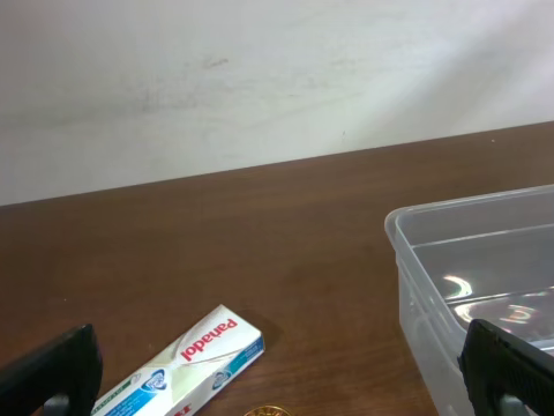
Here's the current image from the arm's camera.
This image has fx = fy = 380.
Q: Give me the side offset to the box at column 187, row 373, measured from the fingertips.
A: left: 6.7 cm
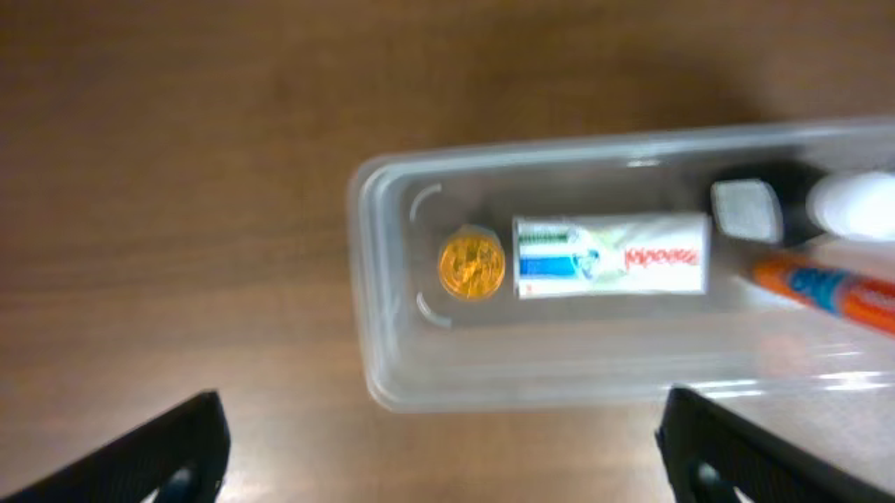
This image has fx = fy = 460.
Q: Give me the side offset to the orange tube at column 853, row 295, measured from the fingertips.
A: right: 21.8 cm
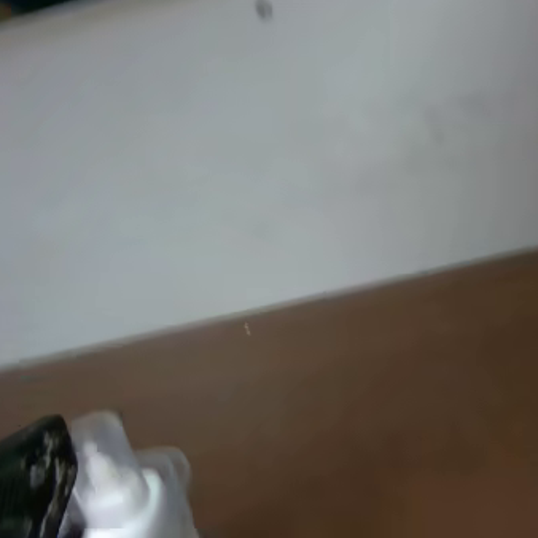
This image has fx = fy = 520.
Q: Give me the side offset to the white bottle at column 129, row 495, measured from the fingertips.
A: left: 8.9 cm
